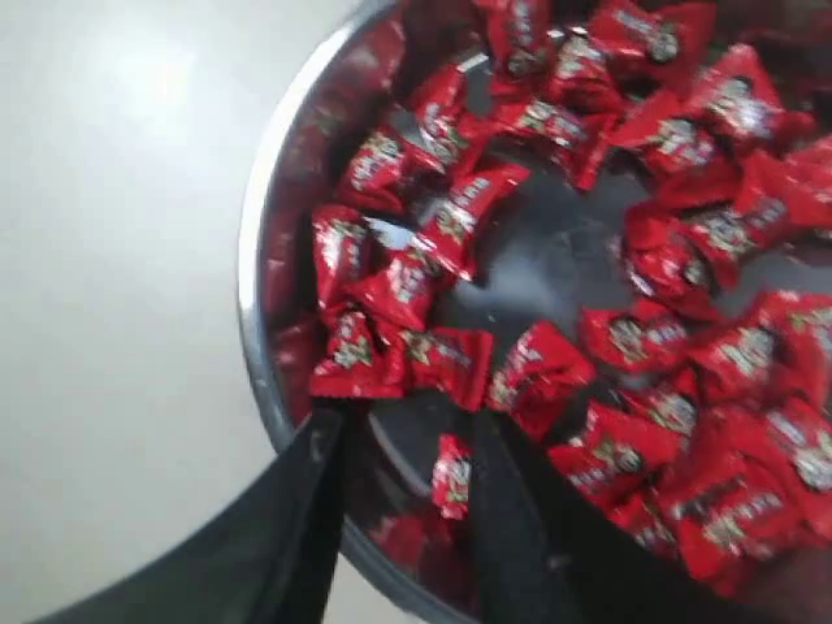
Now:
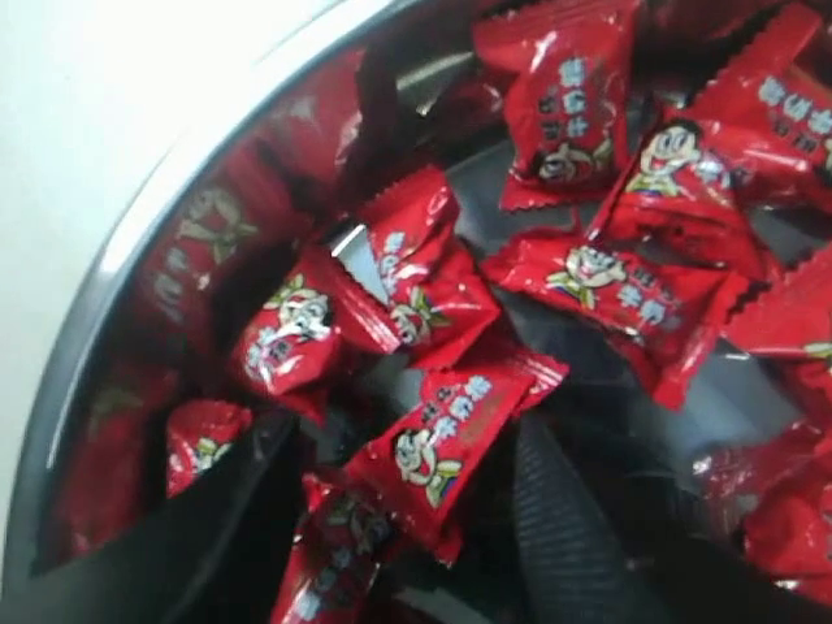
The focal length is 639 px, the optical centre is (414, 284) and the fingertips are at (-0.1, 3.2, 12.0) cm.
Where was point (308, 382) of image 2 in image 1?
[392, 182]
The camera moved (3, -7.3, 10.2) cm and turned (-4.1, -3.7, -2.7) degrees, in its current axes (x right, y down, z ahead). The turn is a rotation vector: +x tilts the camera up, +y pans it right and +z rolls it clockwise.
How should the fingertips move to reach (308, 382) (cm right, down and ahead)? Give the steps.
In image 1: (392, 182)
Lens distortion: small
With the camera's turn undone = (392, 182) rotated by (4.1, 3.7, 2.7) degrees = (439, 135)
Parallax in y = 135 − 382 = -247 px
Pixels from centre = 135 − 284 = -149 px
Depth = (focal length × move down − pixels from centre × move ahead) / parallax = (639 × (-7.3) − (-149) × 10.2) / (-247) = (-4664.7 − (-1519.8)) / (-247) = -3144.9 / (-247) = 12.7 cm
Right of the camera = (x − centre x) × depth / focal length = (308 − 414) × 12.7 / 639 = -2.1 cm
Down from the camera = (y − centre y) × depth / focal length = (382 − 284) × 12.7 / 639 = 1.9 cm
From the fingertips = (right, down, depth) − fingertips = (-2.1, 1.9, 12.7) − (-0.1, 3.2, 12.0) = (-2.0, -1.3, 0.7) cm
Would closing now pinch that exact spot? maybe
